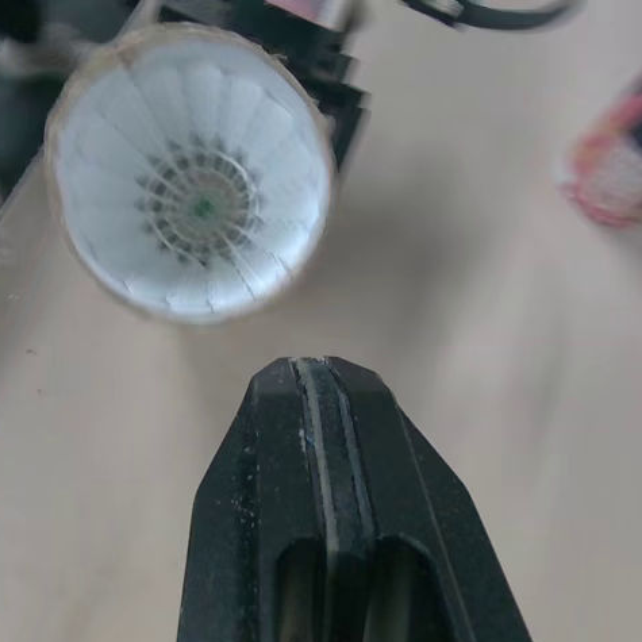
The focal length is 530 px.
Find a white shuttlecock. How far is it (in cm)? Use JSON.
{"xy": [189, 154], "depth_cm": 15.2}
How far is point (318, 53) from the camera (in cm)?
18.8
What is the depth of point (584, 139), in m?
0.31
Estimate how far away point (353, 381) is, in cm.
7.8
